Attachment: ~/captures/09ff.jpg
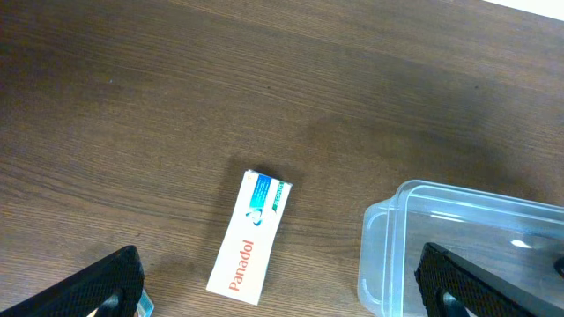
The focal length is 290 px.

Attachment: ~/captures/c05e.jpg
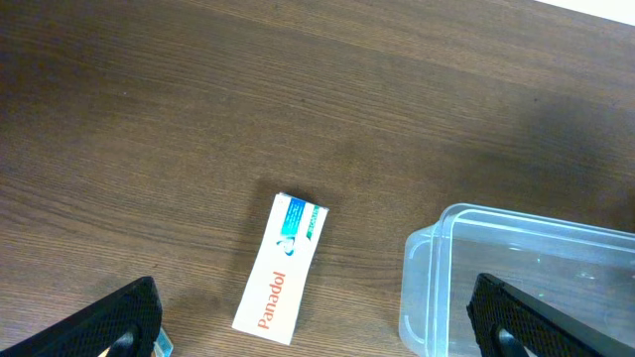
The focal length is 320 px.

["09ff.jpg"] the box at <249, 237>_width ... 5 cm.
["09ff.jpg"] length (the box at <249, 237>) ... 12 cm.
